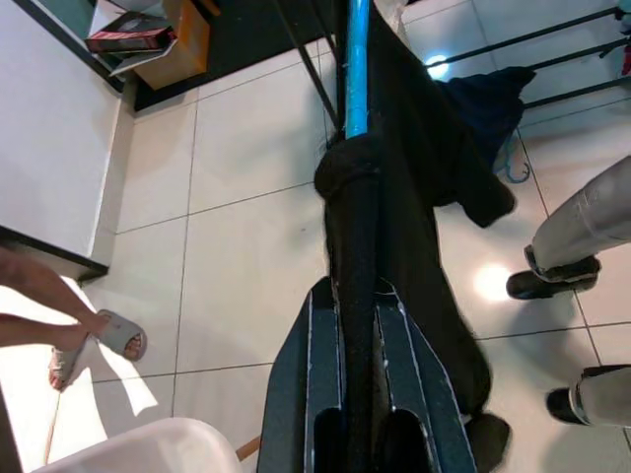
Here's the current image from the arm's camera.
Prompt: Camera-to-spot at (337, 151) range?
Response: 10.6cm.

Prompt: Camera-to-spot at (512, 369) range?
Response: 80.4cm.

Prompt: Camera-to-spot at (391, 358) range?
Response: 7.3cm.

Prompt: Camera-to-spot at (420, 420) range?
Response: 6.3cm.

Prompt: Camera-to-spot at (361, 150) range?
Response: 10.0cm.

